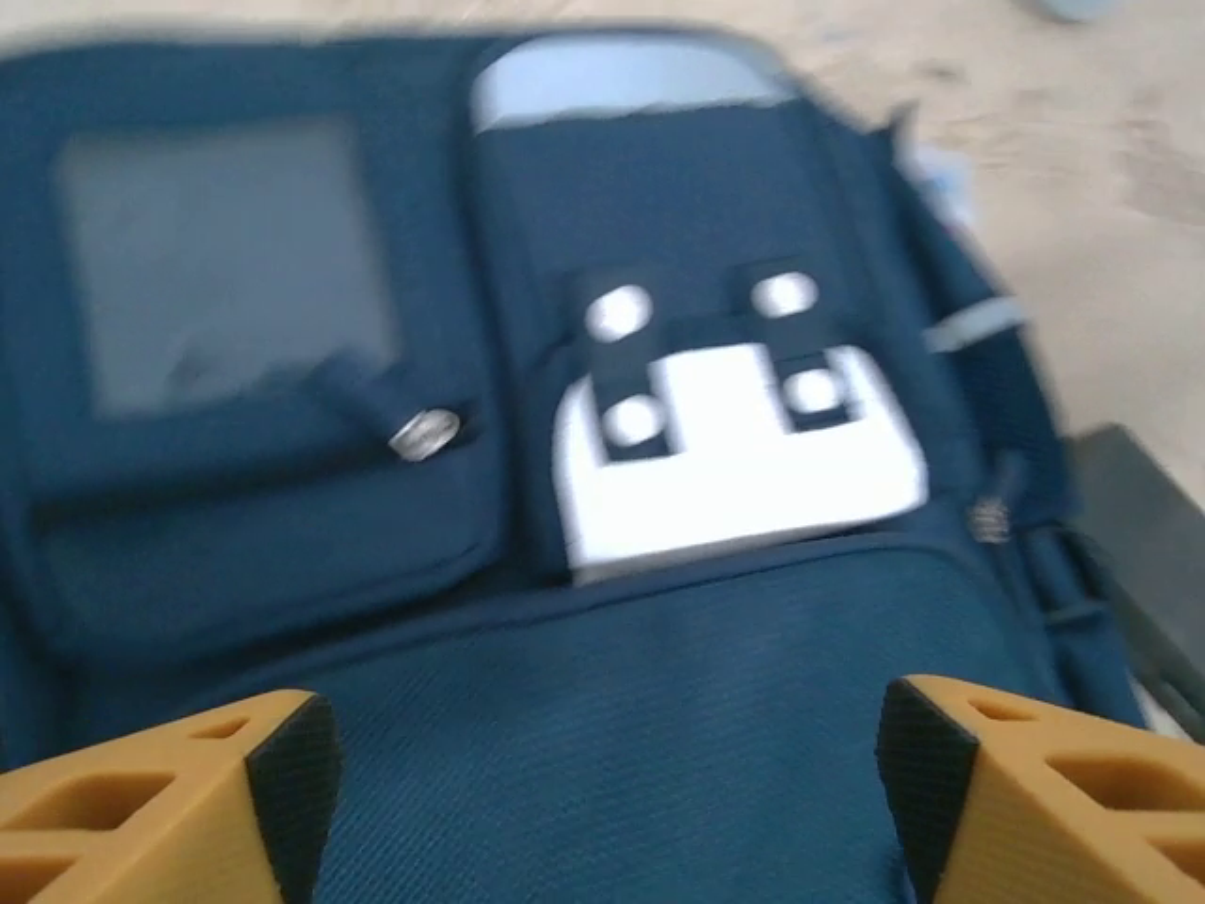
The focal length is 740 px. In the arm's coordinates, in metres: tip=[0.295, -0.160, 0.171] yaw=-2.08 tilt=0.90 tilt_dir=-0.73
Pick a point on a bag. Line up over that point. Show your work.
Bag: at (541, 400)
Going straight down, the gripper lands at: (496, 740)
Gap right in the picture: about 0.008 m
Gap up in the picture: about 0.093 m
Picture right, in the arm's axes = (cos(yaw), sin(yaw)) = (cos(-2.08), sin(-2.08)) = (-0.487, -0.873)
Picture up, in the arm's axes = (-sin(yaw), cos(yaw)) = (0.873, -0.487)
Move = gap right * picture right + gap up * picture up = 0.008 * (-0.487, -0.873) + 0.093 * (0.873, -0.487) = (0.077, -0.052) m
Target = tip + move = (0.295, -0.160) + (0.077, -0.052) = (0.372, -0.212) m
Length of the move = sqrt(0.077^2 + (-0.052)^2) = 0.093 m
Already lined up (within 0.02 m)? 0.093 >= 0.02, so no
